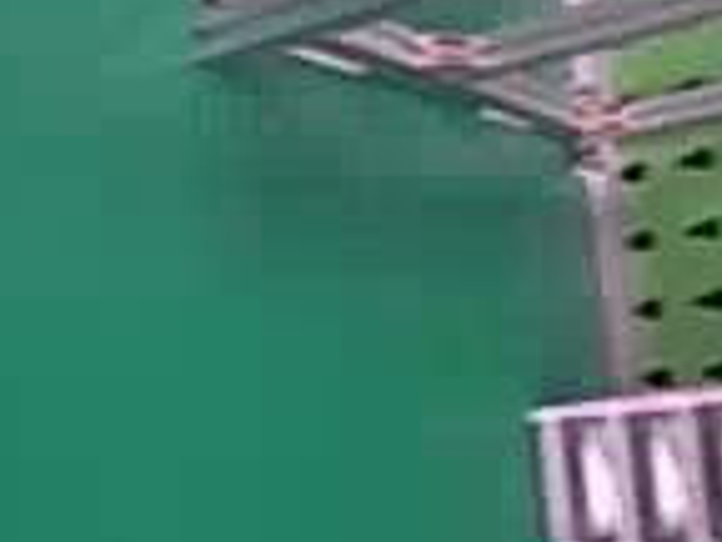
Can you tell how far the spot at pixel (483, 303) is from the camera in millimeters? Return JSON.
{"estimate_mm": 628}
What's the depth of the spot at pixel (97, 102) in this frame in millimeters? Return JSON.
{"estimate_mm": 410}
Hey, which is nearer the camera, the spot at pixel (468, 398) or the spot at pixel (258, 318)? Return JSON.
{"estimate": "spot at pixel (258, 318)"}
Range to the spot at pixel (428, 323) in millimeters? Return JSON.
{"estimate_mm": 575}
What's the distance to the spot at pixel (669, 57) from the camera position in millimeters? Return JSON.
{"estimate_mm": 776}
what depth is the spot at pixel (378, 143) at
Answer in millimeters. Return JSON.
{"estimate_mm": 563}
distance the spot at pixel (483, 303) and the spot at pixel (97, 102)
Answer in millimeters. Return JSON.
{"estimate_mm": 286}
